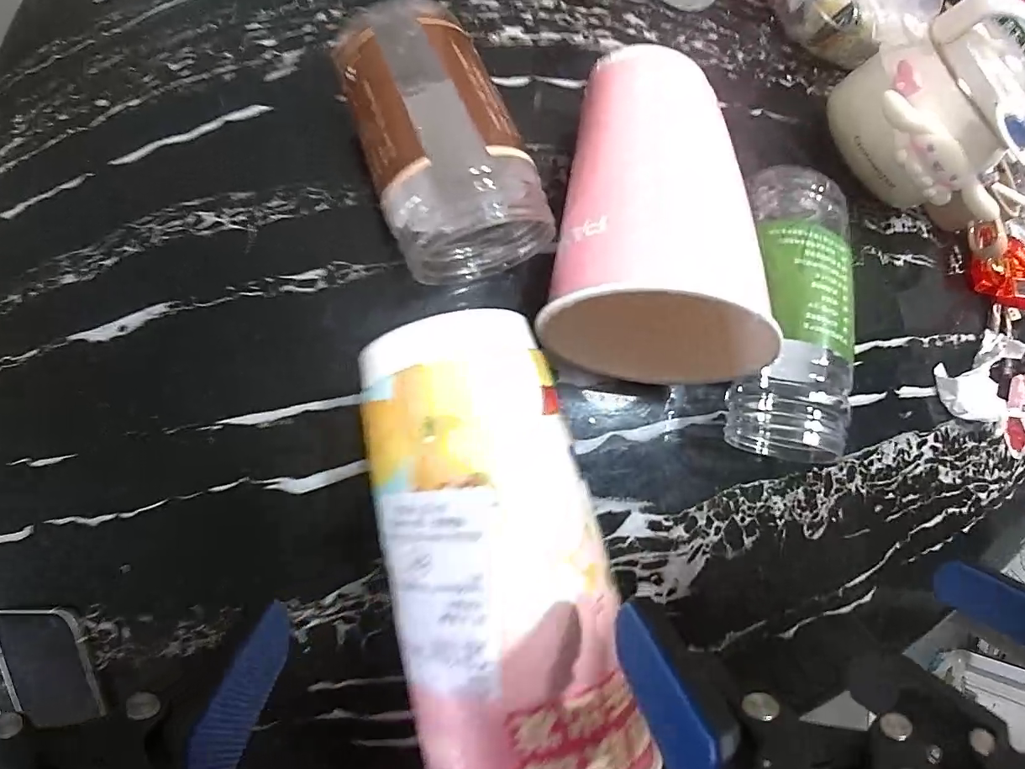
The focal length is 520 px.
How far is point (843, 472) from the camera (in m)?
0.226
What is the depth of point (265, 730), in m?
0.203
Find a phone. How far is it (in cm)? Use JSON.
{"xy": [39, 644], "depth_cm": 18.7}
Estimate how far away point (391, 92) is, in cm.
15.4
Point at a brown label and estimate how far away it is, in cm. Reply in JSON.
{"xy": [389, 139], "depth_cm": 15.8}
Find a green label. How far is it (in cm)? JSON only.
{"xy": [809, 265], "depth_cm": 16.5}
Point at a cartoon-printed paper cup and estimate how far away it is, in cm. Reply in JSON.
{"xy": [538, 750], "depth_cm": 12.8}
